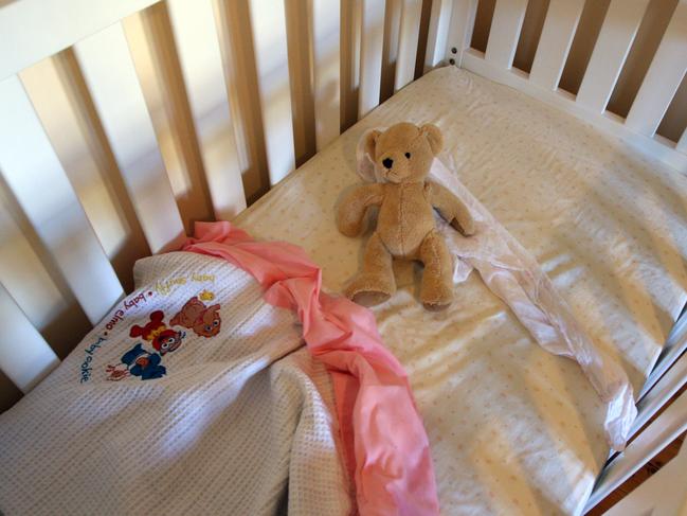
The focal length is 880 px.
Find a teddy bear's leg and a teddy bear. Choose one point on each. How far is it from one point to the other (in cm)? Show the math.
Teddy bear's leg: pixel (436, 272), depth ≈ 129.4 cm
Teddy bear: pixel (402, 215), depth ≈ 130.5 cm
Difference in the image plane ≈ 9.8 cm
Depth difference = 130.5 - 129.4 = 1.1 cm
Distance = √(difference in the image plane² + depth difference²) = √(9.8² + 1.1²) = 9.9 cm
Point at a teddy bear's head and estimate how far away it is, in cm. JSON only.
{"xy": [404, 152], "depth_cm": 128.8}
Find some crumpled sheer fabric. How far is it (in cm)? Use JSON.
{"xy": [527, 297], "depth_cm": 131.6}
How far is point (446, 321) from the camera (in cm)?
129.9
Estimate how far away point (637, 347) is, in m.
1.28
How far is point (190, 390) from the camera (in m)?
1.13
